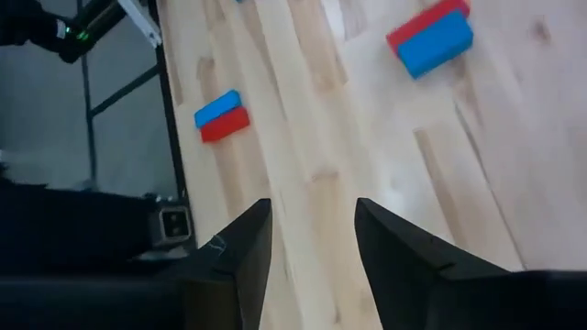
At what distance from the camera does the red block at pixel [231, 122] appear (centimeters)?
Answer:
It's 40.0 centimeters away.
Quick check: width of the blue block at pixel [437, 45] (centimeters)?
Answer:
Roughly 3.6 centimeters.
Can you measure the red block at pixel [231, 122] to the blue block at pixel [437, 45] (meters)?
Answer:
Around 0.256 meters, point to point.
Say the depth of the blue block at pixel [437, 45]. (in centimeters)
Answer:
27.1 centimeters, roughly.
